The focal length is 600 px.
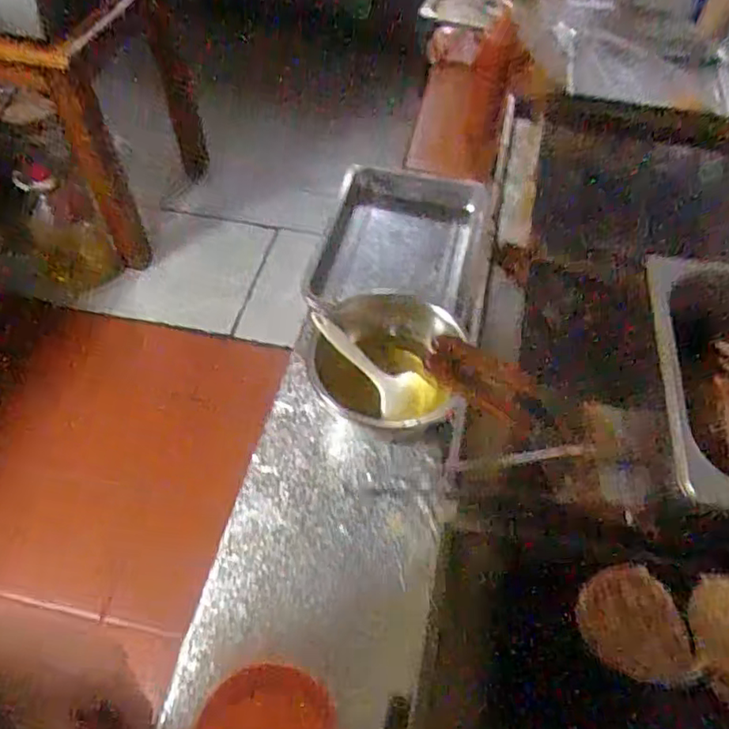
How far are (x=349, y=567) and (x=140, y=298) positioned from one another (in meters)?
1.492

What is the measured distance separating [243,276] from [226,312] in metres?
0.158

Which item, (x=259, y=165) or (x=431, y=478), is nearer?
(x=431, y=478)

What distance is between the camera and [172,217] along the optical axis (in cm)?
197.3

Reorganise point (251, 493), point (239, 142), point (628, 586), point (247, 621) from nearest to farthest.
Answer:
point (628, 586)
point (247, 621)
point (251, 493)
point (239, 142)

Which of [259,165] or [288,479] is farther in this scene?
[259,165]

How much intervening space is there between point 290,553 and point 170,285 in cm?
148.9

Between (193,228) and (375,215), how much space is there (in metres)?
1.192

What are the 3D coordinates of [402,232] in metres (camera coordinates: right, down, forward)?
(0.065, -0.223, 1.012)

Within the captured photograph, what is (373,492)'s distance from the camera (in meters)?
0.775

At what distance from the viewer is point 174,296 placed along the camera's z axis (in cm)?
202.6

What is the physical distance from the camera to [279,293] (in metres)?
2.088

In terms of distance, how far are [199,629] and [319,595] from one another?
13.8 centimetres

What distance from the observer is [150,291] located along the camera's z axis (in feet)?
6.391

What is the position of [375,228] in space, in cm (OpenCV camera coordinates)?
(2.0, -23.7, 104.2)

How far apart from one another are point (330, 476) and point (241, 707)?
275mm

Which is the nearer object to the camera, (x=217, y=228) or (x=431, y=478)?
(x=431, y=478)

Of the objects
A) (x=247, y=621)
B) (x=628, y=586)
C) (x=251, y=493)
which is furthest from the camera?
(x=251, y=493)

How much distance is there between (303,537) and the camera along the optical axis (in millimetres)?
736

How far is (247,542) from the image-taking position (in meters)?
0.731

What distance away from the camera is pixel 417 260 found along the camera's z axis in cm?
100.6

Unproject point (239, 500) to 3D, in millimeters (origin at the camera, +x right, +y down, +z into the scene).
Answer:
(-158, 172, 763)

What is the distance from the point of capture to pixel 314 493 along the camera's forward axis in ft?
2.514
